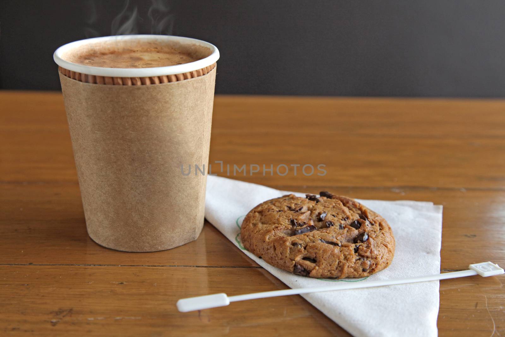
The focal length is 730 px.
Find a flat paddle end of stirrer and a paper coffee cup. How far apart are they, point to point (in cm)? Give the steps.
Flat paddle end of stirrer: pixel (202, 303), depth ≈ 29.8 cm
Paper coffee cup: pixel (140, 146), depth ≈ 32.7 cm
Gap across the image ≈ 7.2 cm
Depth gap = 32.7 − 29.8 = 2.9 cm
Total distance = √(gap across the image² + depth gap²) = √(7.2² + 2.9²) = 7.8 cm
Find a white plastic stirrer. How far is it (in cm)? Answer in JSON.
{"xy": [224, 299], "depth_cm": 30.0}
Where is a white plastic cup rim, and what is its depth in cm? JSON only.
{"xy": [139, 69], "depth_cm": 31.2}
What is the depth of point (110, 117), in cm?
32.2
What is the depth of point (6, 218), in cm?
38.2
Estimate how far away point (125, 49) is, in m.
0.36
